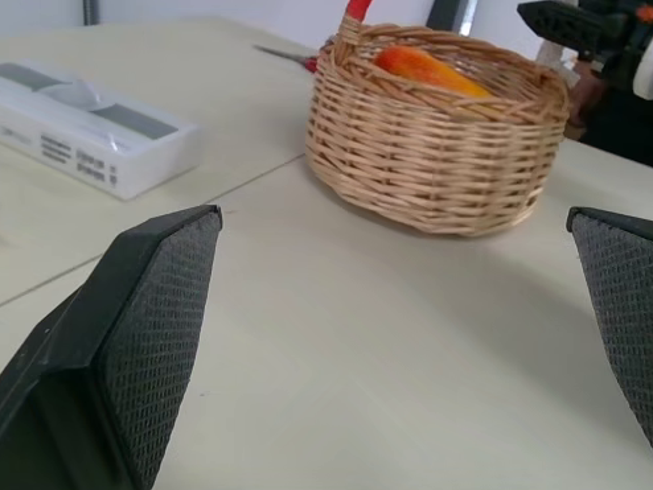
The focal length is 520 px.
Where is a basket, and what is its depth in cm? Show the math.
Location: (443, 161)
Opposite edges: (345, 13), (568, 101)
Apparent size = sqrt((568 - 345)^2 + (101 - 13)^2) = 240 px
Real size: about 16.7 cm
Distance = focal length * real size / apparent size = 520 * 16.7 / 240 = 36.2 cm
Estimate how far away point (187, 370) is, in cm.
8.4
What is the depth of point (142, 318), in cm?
6.7
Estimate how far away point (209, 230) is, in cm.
9.8
